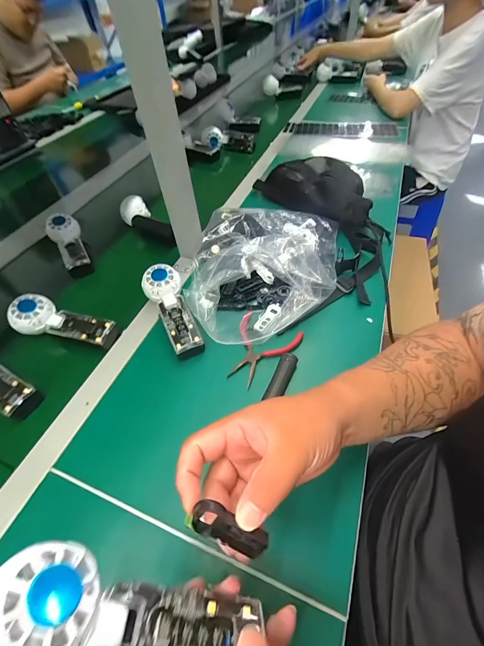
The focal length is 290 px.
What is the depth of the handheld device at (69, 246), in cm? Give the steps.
Edges: (56, 213), (81, 277)
True size ≈ 14.0 cm
Apparent size = √((81 − 56)² + (277 − 213)²) = 69 px
Depth = focal length × true size ÷ apparent size = 290 × 14.0 ÷ 69 = 58.8 cm
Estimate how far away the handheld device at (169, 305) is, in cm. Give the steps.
Edges: (154, 264), (188, 357)
True size ≈ 15.7 cm
Apparent size = √((188 − 154)² + (357 − 264)²) = 99 px
Depth = focal length × true size ÷ apparent size = 290 × 15.7 ÷ 99 = 46.0 cm
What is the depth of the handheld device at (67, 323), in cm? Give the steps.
Edges: (7, 310), (119, 330)
True size ≈ 17.9 cm
Apparent size = √((119 − 7)² + (330 − 310)²) = 114 px
Depth = focal length × true size ÷ apparent size = 290 × 17.9 ÷ 114 = 45.5 cm
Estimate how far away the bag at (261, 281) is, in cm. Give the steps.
Edges: (184, 290), (334, 289)
True size ≈ 26.4 cm
Apparent size = √((334 − 184)² + (290 − 289)²) = 150 px
Depth = focal length × true size ÷ apparent size = 290 × 26.4 ÷ 150 = 51.0 cm
